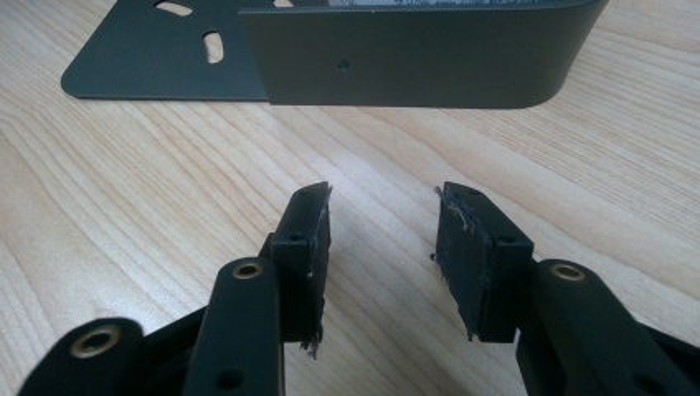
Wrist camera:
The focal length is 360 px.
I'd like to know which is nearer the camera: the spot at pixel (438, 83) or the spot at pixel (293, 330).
the spot at pixel (293, 330)
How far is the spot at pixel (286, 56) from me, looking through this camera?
about 12.6 centimeters
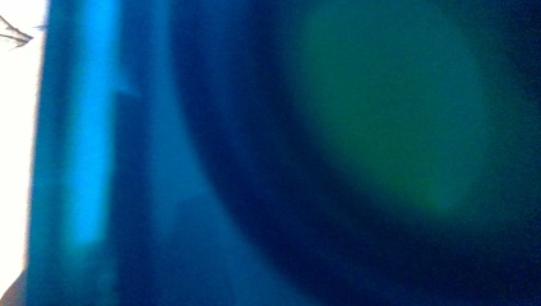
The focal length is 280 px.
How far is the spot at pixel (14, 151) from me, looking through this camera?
about 25.9 centimeters
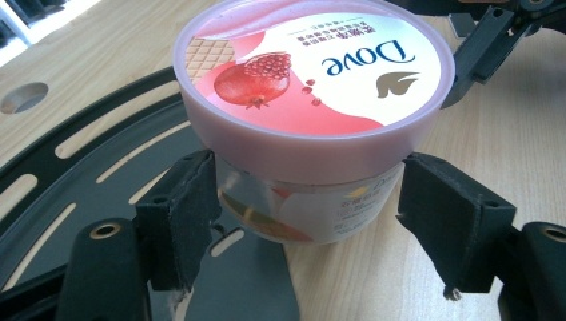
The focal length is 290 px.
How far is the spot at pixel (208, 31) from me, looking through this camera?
about 9.6 centimeters
